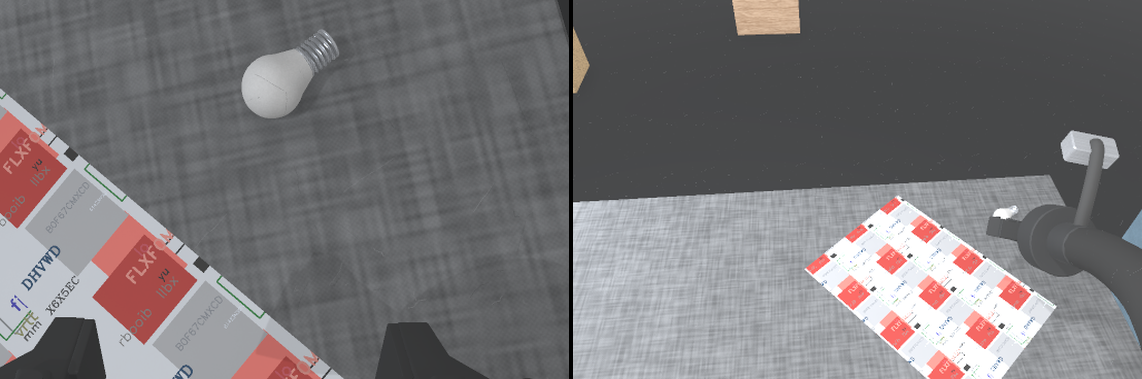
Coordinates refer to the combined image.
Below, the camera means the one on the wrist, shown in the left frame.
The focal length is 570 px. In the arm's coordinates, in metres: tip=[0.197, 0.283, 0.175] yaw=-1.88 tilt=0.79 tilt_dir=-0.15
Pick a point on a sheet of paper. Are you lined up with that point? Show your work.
Sheet of paper: pixel (19, 250)
Spot straight below the gripper: (279, 340)
Offset right in the picture: about -0.120 m
Offset up in the picture: about 0.038 m
Picture right, in the arm's axes = (cos(yaw), sin(yaw)) = (cos(-1.88), sin(-1.88)) = (-0.304, -0.953)
Picture up, in the arm's axes = (-sin(yaw), cos(yaw)) = (0.953, -0.304)
Move = offset right * picture right + offset up * picture up = -0.120 * (-0.304, -0.953) + 0.038 * (0.953, -0.304) = (0.073, 0.103) m
New position = tip + move = (0.197, 0.283) + (0.073, 0.103) = (0.270, 0.386) m
Distance to move = sqrt(0.073^2 + 0.103^2) = 0.126 m
Lined up (within 0.02 m)? 0.126 >= 0.02, so no
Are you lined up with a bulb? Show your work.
Bulb: pixel (286, 75)
Spot straight below the gripper: (279, 340)
Offset right in the picture: about 0.003 m
Offset up in the picture: about 0.105 m
Picture right, in the arm's axes = (cos(yaw), sin(yaw)) = (cos(-1.88), sin(-1.88)) = (-0.304, -0.953)
Picture up, in the arm's axes = (-sin(yaw), cos(yaw)) = (0.953, -0.304)
Move = offset right * picture right + offset up * picture up = 0.003 * (-0.304, -0.953) + 0.105 * (0.953, -0.304) = (0.099, -0.035) m
New position = tip + move = (0.197, 0.283) + (0.099, -0.035) = (0.296, 0.248) m
Distance to move = sqrt(0.099^2 + (-0.035)^2) = 0.105 m
Lined up (within 0.02 m)? 0.105 >= 0.02, so no
